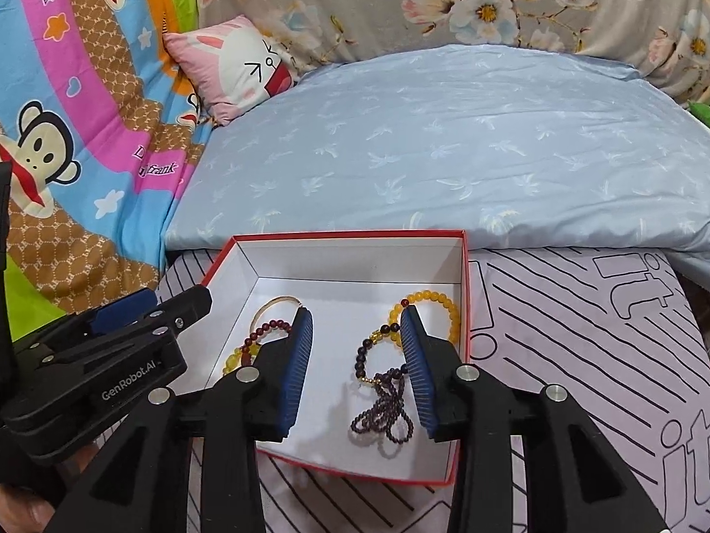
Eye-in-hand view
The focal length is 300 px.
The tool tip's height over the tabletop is four inches.
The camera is nine inches above the tabletop.
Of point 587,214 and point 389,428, point 587,214 is higher.
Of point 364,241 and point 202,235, point 364,241 is higher.
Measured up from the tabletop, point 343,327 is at zero inches.
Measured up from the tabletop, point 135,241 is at two inches.
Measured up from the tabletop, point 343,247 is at two inches.
